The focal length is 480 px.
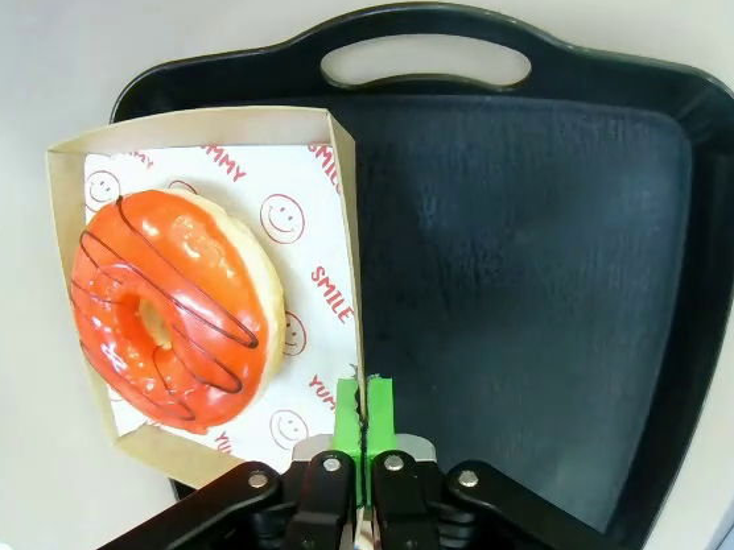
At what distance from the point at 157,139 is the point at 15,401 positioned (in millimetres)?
296

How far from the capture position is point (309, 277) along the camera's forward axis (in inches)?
6.48

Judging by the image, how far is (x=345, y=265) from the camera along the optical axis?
0.16 m

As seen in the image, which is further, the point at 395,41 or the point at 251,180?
the point at 395,41

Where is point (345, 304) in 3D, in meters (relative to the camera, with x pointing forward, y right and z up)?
(0.165, -0.007, -0.010)

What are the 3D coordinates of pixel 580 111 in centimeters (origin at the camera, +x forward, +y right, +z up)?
(18.2, 9.1, 7.0)

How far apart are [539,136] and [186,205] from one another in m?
0.14

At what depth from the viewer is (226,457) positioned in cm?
19.9

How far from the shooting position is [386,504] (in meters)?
0.09

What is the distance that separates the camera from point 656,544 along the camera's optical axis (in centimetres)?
24.7

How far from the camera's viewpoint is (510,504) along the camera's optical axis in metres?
0.09

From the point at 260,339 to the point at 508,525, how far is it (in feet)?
0.31

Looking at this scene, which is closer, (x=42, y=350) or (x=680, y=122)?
(x=680, y=122)

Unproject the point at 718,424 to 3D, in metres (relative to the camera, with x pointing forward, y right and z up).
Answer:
(0.215, 0.204, -0.086)

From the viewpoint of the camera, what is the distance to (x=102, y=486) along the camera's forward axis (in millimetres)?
310

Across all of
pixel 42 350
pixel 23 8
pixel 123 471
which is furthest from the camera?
pixel 123 471

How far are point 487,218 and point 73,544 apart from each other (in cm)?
47.7

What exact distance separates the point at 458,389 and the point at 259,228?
12.7 cm

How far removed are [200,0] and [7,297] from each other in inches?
9.37

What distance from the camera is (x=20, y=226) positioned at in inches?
9.75

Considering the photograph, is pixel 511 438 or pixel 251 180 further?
pixel 511 438

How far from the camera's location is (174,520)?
0.270ft

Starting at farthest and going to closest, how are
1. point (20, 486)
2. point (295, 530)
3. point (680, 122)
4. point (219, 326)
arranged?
1. point (20, 486)
2. point (680, 122)
3. point (219, 326)
4. point (295, 530)
